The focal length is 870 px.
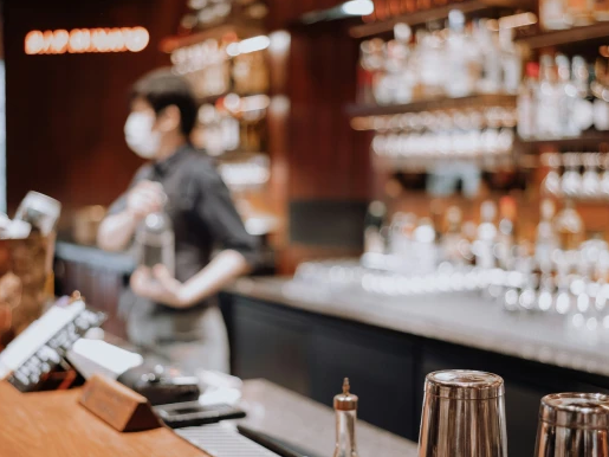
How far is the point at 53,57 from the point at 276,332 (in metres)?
4.50

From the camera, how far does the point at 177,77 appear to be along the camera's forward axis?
3.21m

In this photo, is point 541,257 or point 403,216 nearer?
point 541,257

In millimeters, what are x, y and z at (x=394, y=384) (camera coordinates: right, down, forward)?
(368, 636, 3535)

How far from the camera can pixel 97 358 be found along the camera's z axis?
188 cm

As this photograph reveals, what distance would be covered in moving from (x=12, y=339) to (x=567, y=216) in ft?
9.20

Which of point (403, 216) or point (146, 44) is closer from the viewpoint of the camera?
point (403, 216)

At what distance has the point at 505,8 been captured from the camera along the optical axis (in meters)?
4.04

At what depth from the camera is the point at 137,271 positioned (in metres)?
2.90

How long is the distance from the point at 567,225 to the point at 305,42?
2.47 m

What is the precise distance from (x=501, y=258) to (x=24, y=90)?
5194mm

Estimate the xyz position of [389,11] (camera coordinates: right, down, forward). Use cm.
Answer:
(47, -119, 479)

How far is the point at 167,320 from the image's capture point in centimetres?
312

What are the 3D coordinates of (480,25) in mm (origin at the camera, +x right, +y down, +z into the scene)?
(852, -980, 4234)

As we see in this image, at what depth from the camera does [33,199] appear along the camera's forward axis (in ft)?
6.31

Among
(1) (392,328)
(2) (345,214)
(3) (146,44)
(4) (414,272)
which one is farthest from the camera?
(3) (146,44)

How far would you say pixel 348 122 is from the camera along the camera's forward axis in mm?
5568

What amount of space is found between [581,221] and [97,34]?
5.15 metres

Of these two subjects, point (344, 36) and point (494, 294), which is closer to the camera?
point (494, 294)

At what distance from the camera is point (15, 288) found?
185 cm

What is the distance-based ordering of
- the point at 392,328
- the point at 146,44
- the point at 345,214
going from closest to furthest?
the point at 392,328 < the point at 345,214 < the point at 146,44

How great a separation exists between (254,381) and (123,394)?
2.34 ft

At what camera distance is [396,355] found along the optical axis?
3506 millimetres
